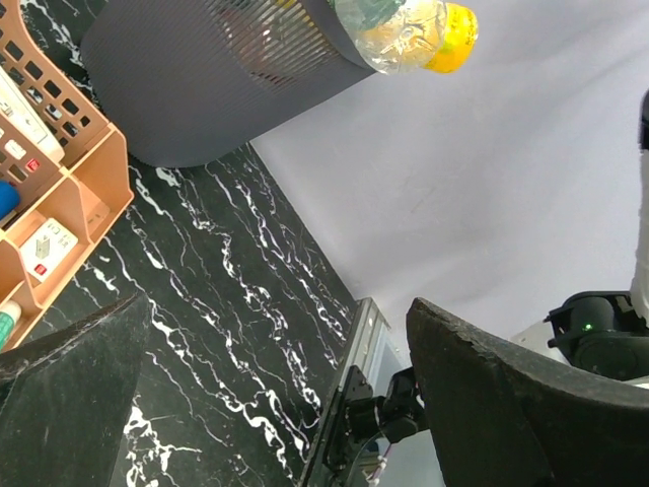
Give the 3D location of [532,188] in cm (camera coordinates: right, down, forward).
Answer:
(33.6, -9.0, 74.7)

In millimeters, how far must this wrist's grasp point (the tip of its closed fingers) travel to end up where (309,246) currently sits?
667

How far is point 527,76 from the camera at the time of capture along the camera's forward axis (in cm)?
67.2

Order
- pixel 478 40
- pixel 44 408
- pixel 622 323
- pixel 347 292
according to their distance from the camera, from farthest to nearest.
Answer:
pixel 347 292
pixel 478 40
pixel 622 323
pixel 44 408

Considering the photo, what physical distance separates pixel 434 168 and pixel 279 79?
39.7 cm

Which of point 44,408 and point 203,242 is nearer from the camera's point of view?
point 44,408

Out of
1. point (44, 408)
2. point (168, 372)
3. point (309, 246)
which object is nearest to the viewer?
point (44, 408)

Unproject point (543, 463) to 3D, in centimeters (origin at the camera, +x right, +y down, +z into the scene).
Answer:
(3.4, 3.4, 7.1)

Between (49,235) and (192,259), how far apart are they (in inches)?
8.14

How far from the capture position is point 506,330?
887 millimetres

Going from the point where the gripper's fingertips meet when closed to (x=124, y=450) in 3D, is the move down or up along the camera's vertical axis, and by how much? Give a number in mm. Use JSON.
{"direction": "down", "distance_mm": 170}

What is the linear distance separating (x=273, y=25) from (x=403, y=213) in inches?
18.80

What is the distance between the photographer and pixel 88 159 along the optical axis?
0.420 metres

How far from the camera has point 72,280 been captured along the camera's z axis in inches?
15.67

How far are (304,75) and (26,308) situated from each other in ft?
1.092

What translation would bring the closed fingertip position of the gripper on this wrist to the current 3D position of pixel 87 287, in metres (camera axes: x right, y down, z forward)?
(-0.216, 0.023, 0.261)

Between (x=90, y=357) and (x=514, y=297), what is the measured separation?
85.6 centimetres

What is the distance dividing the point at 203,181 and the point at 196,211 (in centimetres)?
5.9

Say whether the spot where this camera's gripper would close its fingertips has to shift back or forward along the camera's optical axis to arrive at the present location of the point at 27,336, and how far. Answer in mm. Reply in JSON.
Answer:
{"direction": "forward", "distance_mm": 198}

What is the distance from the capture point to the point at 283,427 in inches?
22.66

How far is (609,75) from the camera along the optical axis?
0.654 meters

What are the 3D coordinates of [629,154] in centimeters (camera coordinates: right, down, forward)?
(45.3, -13.3, 69.8)

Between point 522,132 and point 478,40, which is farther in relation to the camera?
point 522,132

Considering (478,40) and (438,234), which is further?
(438,234)

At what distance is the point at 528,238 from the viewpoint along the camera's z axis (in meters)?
0.789

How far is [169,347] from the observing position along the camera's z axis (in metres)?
0.467

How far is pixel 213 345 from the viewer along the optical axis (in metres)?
0.524
